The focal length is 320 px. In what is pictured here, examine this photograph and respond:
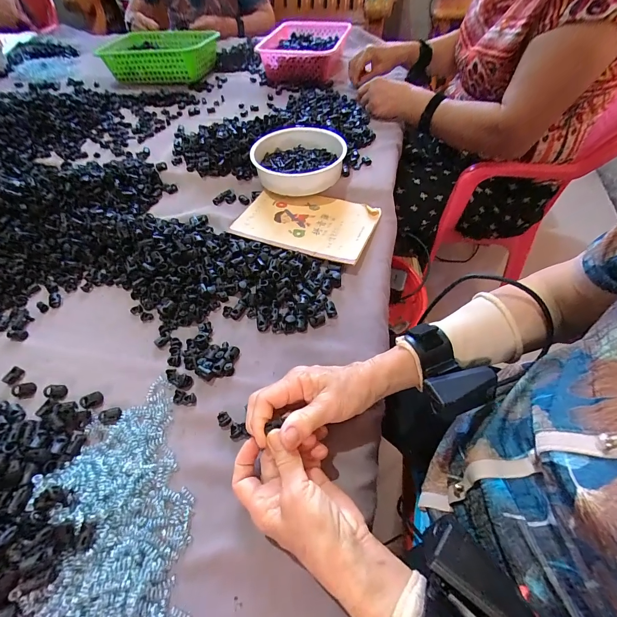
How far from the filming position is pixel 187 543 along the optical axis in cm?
27.1

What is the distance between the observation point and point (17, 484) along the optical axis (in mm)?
275

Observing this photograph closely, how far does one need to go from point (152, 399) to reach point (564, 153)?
34.40 inches

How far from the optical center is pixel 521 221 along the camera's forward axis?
758mm

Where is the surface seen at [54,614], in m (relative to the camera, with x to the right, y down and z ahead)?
(-0.188, 0.227, 0.238)

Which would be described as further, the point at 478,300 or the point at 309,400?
the point at 478,300

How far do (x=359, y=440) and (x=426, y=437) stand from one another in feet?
0.697

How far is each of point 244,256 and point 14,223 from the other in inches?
13.86

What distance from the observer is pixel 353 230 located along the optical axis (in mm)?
498

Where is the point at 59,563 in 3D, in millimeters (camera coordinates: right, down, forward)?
(-194, 199, 251)

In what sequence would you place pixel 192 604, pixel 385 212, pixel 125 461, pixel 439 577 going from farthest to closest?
1. pixel 385 212
2. pixel 125 461
3. pixel 192 604
4. pixel 439 577

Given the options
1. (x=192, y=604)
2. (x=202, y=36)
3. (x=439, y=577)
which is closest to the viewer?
(x=439, y=577)

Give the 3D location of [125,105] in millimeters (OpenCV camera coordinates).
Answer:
(-448, -499, 789)

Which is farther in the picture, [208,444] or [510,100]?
[510,100]

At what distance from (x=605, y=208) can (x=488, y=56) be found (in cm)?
149.9

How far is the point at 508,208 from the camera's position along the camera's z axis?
0.737 metres

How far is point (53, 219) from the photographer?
0.499 m

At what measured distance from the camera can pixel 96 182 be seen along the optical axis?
0.552 meters

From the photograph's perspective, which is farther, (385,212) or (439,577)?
(385,212)

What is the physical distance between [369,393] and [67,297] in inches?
17.09

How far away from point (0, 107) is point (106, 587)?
894mm

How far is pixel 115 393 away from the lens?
0.356 metres

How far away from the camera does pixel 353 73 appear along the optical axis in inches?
34.40
